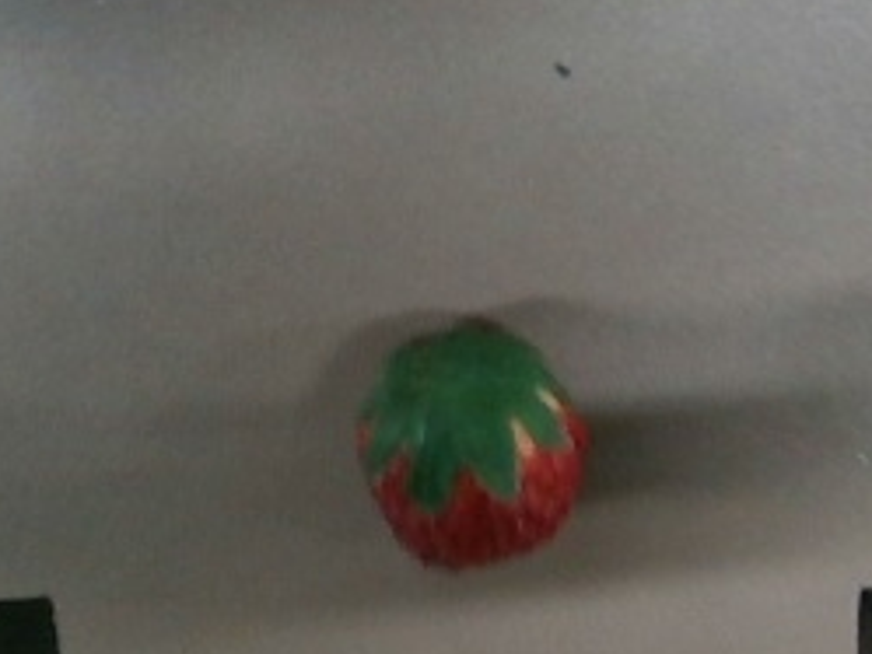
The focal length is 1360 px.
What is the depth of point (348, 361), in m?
0.201
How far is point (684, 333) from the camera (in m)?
0.200
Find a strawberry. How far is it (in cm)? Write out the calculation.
Pixel: (474, 445)
Opposite edges: (402, 344), (534, 550)
Apparent span = √((534 - 402)² + (550 - 344)²) = 245 px
Real span ≈ 3.3 cm
Depth = focal length × real span / apparent span = 1360 × 3.3 / 245 = 18.3 cm
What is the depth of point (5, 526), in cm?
20.6
